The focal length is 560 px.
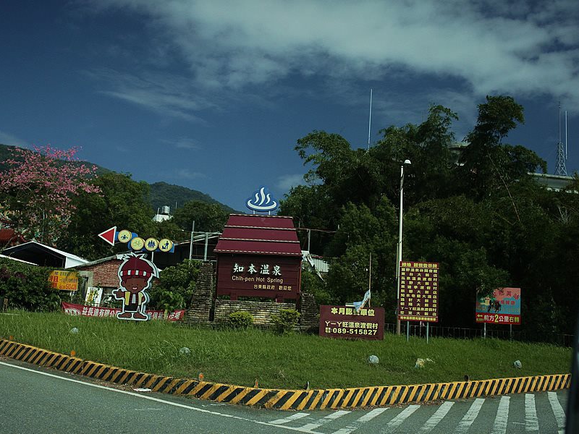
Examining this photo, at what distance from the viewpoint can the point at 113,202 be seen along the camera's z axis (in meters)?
42.5

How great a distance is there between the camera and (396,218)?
3008 cm

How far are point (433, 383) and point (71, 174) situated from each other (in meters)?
35.9

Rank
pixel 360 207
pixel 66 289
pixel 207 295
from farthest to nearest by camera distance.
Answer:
pixel 360 207 → pixel 66 289 → pixel 207 295

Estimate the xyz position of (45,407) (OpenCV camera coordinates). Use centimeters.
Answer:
(-362, 283, 816)

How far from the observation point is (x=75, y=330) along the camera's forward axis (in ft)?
50.8

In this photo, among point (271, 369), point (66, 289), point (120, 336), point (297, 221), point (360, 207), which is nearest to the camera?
point (271, 369)

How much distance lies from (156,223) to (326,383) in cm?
4035

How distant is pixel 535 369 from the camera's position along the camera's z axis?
1691 cm

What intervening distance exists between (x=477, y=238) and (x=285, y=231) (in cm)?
993

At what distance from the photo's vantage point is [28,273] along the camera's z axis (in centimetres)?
2617

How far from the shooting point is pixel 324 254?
136 ft

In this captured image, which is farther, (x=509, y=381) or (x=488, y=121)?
(x=488, y=121)

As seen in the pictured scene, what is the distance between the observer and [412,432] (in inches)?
343

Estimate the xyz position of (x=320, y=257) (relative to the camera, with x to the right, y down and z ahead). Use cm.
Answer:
(225, 288, 3977)

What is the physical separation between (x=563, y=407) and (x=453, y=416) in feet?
11.9

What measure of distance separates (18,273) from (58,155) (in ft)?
62.5

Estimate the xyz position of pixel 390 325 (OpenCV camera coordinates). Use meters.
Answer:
(4.25, 4.56, 23.47)

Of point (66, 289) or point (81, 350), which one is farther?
point (66, 289)

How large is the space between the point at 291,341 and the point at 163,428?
9275 mm

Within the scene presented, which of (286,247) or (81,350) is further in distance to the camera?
(286,247)

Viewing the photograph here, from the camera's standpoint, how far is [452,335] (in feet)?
82.4

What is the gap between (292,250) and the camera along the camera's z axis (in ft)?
69.9
